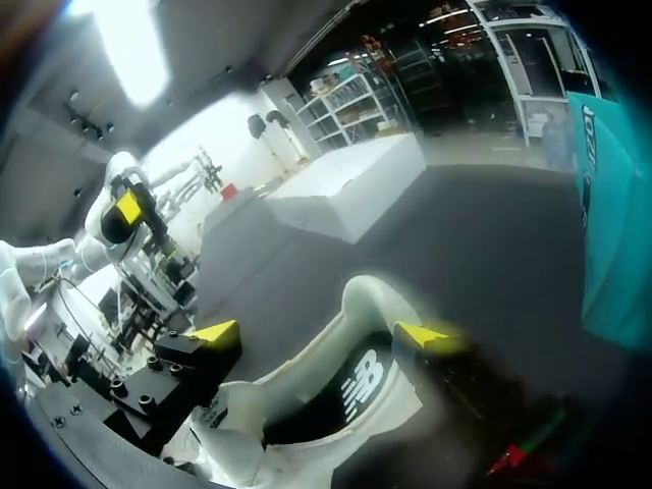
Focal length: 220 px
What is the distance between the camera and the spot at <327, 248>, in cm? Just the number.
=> 42.2
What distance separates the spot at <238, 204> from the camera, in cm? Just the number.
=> 183.1
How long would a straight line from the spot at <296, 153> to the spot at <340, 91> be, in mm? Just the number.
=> 2004
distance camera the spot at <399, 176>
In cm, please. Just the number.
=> 41.2
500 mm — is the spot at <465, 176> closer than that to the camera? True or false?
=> True.
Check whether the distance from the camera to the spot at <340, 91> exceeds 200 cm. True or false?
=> True.
